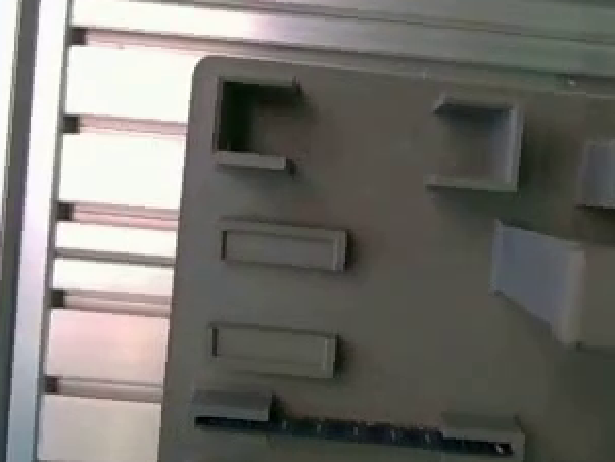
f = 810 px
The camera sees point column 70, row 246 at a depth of 14.7 in.
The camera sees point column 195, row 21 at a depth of 14.4 in.
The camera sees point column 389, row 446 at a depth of 14.3 in.
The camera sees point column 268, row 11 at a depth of 14.3 in.
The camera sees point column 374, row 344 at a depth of 14.3 in.
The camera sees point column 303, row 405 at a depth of 14.4 in.
